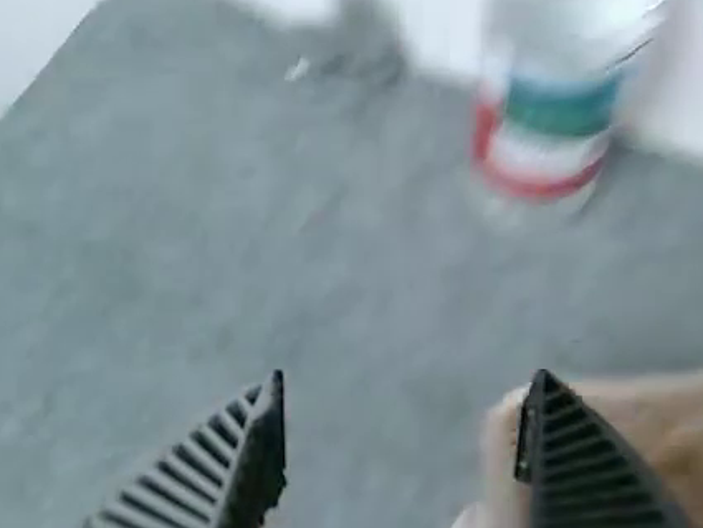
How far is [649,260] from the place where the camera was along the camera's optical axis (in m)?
0.37

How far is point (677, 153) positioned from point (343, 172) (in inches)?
6.70

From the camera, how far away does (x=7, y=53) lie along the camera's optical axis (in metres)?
0.57

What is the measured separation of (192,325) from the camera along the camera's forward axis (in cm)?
35.5

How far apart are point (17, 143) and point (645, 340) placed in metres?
0.34

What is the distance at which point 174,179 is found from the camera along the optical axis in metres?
0.39

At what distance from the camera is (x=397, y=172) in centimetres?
39.6

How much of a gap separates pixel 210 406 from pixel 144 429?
3.0 centimetres

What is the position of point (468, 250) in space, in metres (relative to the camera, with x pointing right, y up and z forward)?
(0.058, 0.007, 0.374)

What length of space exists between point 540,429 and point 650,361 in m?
0.27

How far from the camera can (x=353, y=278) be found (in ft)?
1.20

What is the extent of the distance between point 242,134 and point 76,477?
0.19 m

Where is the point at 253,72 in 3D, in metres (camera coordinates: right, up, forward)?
(-0.056, 0.109, 0.426)

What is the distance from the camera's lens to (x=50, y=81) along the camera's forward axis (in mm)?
423

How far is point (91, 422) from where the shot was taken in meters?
0.33

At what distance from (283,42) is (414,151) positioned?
105mm

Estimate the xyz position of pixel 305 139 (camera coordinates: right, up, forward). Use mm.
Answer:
(-25, 67, 405)

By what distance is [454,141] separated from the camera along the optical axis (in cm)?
40.5
